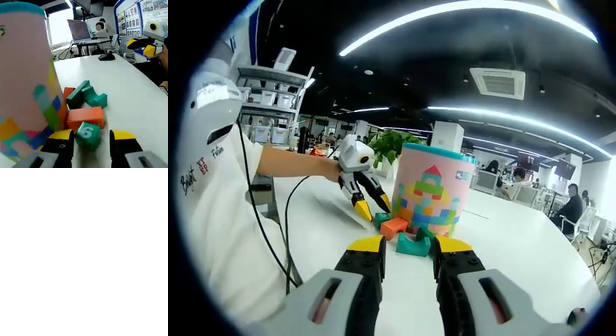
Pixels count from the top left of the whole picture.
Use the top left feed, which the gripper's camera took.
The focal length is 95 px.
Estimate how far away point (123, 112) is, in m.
0.18
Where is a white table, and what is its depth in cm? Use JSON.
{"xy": [138, 101], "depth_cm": 20.4}
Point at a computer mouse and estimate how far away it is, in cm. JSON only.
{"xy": [107, 57], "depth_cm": 51.8}
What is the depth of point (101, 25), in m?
2.10
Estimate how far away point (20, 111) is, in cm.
7.2
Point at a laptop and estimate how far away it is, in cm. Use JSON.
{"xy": [78, 31], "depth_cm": 80.0}
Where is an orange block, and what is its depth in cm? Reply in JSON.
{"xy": [83, 117], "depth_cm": 14.9}
